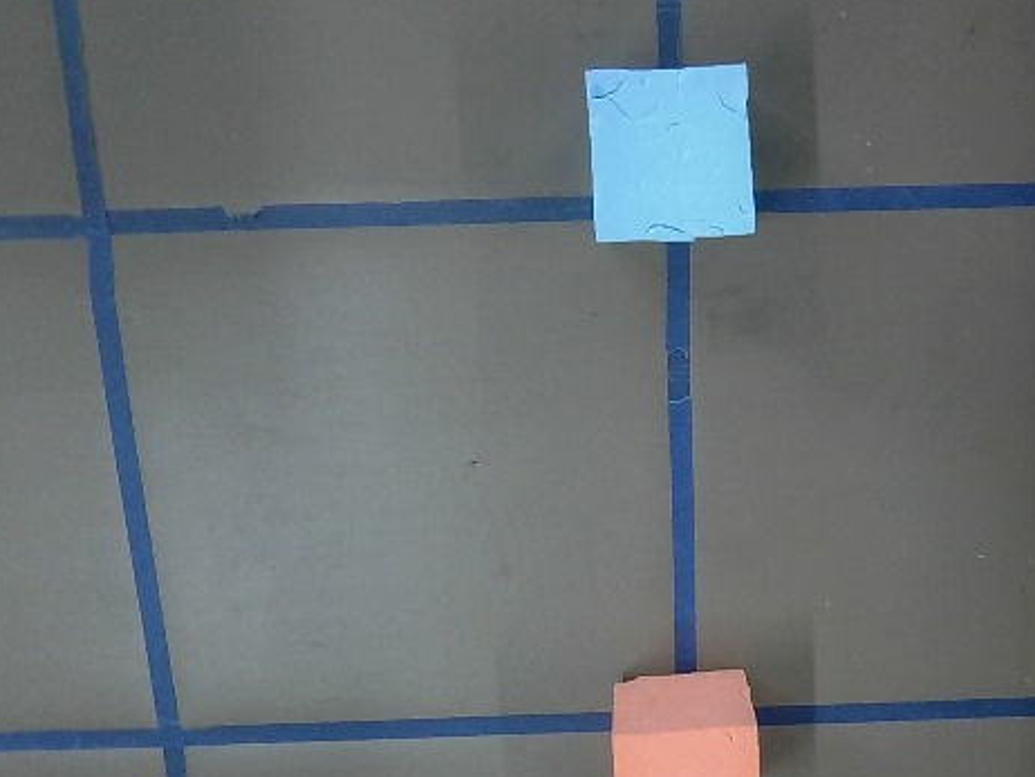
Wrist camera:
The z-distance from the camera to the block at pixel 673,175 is 380 mm.
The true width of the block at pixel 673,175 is 57 mm.
